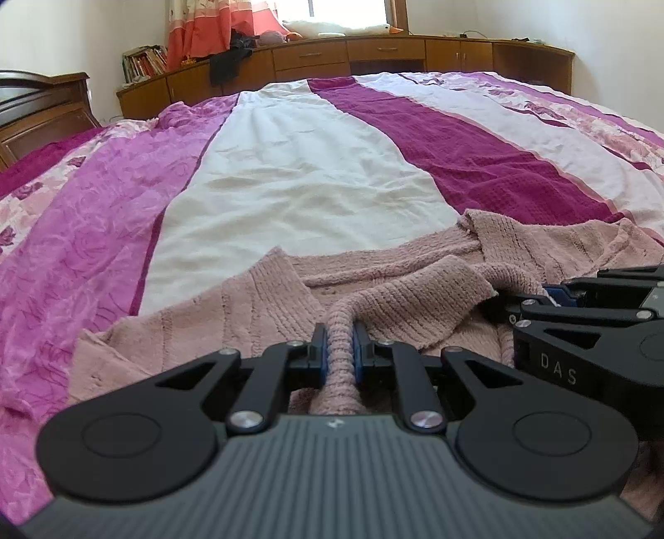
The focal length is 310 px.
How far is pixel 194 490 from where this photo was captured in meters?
0.037

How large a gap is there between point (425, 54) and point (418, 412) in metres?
2.588

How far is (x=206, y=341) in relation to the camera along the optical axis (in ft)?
0.573

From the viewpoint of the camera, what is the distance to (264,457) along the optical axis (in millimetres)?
48

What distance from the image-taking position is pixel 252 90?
1.882m

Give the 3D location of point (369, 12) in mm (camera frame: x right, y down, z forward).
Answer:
(292, -2201, 2144)

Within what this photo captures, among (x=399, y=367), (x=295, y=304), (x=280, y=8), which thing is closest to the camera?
(x=399, y=367)

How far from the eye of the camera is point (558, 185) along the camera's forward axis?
0.281 metres

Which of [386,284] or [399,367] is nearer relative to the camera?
[399,367]

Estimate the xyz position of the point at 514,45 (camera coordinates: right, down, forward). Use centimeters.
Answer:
(129.2, -153.0, 157.2)

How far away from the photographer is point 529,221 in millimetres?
245

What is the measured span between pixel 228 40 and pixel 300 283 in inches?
88.64

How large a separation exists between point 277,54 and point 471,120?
6.145 feet

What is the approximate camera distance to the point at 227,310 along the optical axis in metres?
0.193

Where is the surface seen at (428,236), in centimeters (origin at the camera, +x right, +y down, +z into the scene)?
(7.2, -1.5, 23.6)

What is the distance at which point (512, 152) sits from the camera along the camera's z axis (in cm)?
35.9

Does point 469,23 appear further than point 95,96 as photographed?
Yes

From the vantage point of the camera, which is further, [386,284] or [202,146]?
[202,146]

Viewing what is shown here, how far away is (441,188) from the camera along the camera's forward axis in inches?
11.83

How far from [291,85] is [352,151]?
2.837ft

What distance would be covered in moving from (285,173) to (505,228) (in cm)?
25.3

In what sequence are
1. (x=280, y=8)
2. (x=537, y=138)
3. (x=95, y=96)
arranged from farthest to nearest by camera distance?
1. (x=280, y=8)
2. (x=95, y=96)
3. (x=537, y=138)

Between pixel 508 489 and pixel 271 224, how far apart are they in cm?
26.8
